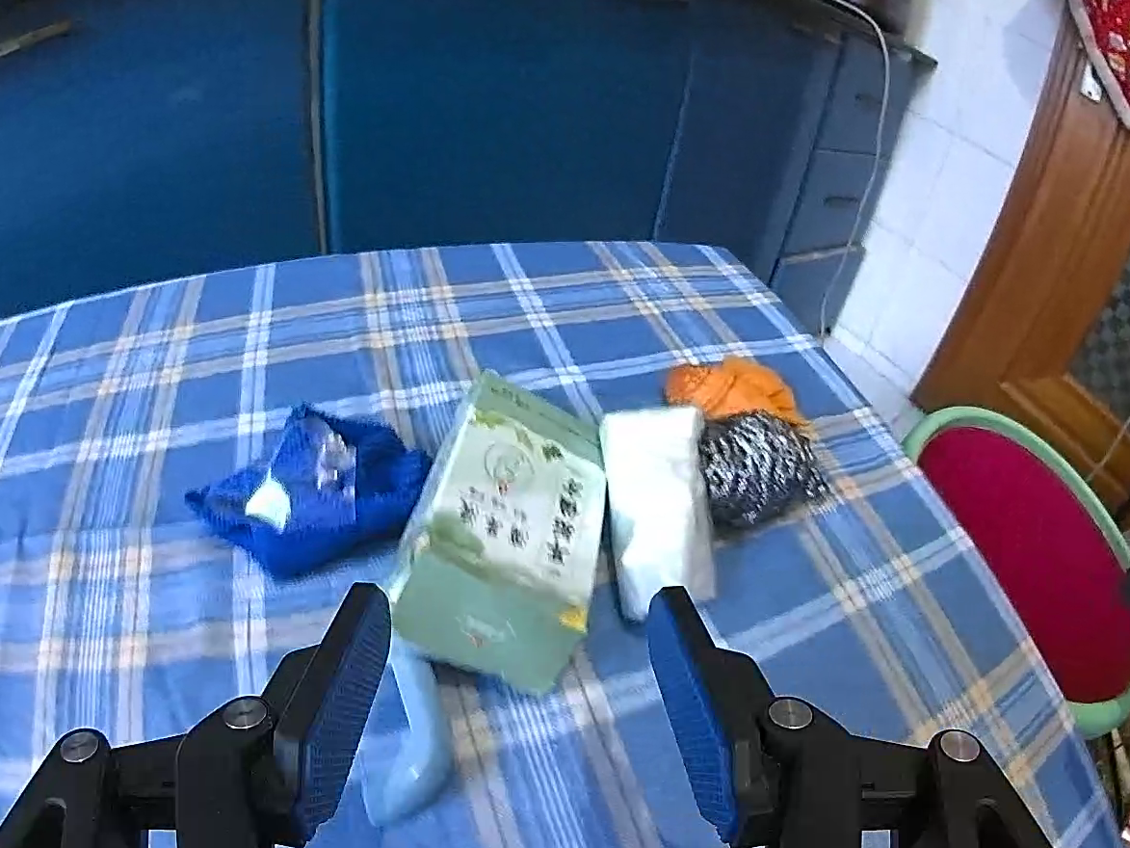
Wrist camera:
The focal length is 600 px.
Should a centred tool travel towards or away from the right side of the frame to grab the blue crumpled bag @ <317, 489>?
A) away from
B) towards
A)
To blur out the steel scourer for privacy, which half of the image should I blur, left or right?
A) right
B) left
A)
In a top-to-bottom list of what's in the photo, would the pale blue tube be placed ahead of the white packet @ <659, 508>?
A) no
B) yes
A)
For the slowest grab of the steel scourer, should the gripper parked at the right or left edge of the picture be used?
A) left
B) right
A)
Seen from the camera, which direction should I sweep my arm to get from the orange wrapper over to the pale blue tube: left or right?
A) right
B) left
B)
Suppose the robot spins its wrist half a turn around the camera's viewing axis. Would the pale blue tube then appear right or left of the orange wrapper?
A) left
B) right
B)
